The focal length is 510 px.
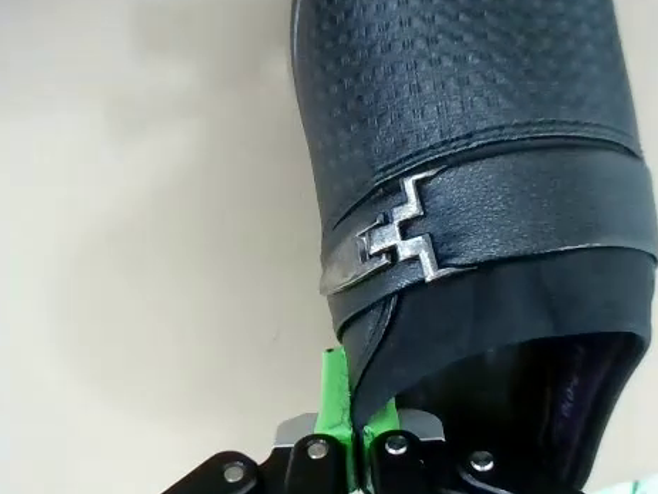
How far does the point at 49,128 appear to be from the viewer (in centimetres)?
17.5

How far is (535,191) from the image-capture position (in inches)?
4.09

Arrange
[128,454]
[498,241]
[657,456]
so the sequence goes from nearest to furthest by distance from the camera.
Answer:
[498,241]
[128,454]
[657,456]

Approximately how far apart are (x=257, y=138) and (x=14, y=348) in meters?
0.15

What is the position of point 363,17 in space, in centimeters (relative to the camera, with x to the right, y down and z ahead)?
(0.8, -5.9, 12.4)

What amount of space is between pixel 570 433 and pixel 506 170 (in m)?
0.07

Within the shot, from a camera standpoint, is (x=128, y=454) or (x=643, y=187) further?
(x=128, y=454)

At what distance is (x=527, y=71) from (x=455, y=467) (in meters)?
0.09

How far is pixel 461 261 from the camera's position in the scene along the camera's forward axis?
10.5 cm

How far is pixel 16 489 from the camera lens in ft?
0.78

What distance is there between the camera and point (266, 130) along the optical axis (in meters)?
0.18

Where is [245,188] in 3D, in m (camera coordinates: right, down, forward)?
(-0.031, -0.022, 0.189)

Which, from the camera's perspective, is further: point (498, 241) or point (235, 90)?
point (235, 90)

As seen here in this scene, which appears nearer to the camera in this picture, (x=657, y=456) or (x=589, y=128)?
(x=589, y=128)

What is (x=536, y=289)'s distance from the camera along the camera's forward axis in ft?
0.33

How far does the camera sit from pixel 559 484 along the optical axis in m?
0.08

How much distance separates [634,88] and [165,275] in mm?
207

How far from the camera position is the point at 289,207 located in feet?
0.63

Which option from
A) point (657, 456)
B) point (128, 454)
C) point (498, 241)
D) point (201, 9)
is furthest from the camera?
point (657, 456)

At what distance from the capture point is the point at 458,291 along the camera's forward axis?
0.345 feet

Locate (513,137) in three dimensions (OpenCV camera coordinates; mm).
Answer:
(41, -25, 108)

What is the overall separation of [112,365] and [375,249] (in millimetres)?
153

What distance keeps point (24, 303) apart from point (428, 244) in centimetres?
18.2
